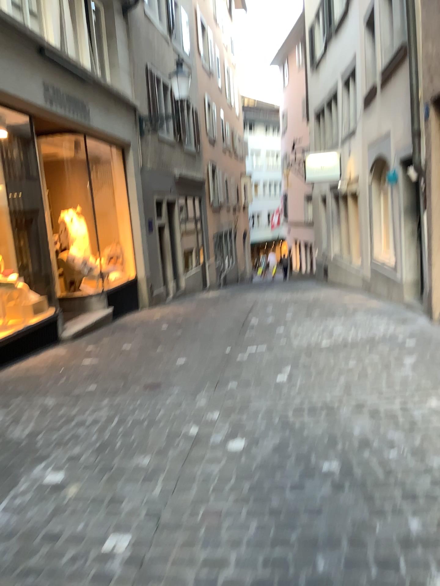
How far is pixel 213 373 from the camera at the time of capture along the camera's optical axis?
4.81m

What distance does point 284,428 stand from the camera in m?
3.39

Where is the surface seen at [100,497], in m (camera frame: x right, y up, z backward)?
(-0.63, -1.12, -2.59)

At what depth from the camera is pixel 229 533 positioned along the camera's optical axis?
7.29 ft

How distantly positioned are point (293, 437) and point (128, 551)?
4.64 feet

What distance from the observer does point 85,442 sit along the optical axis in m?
3.32

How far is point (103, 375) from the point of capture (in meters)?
4.78

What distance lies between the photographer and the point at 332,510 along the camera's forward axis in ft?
7.67

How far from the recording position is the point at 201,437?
132 inches

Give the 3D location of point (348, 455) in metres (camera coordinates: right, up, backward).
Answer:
(0.77, -1.00, -2.89)

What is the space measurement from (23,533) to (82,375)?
258 cm

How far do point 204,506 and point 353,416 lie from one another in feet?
4.80

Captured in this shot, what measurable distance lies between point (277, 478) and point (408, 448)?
839 millimetres

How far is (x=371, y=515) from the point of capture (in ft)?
7.45

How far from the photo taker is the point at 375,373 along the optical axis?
14.7ft

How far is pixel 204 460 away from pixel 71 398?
1.68m

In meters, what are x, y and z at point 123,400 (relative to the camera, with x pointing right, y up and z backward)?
(-0.80, -0.96, -4.10)
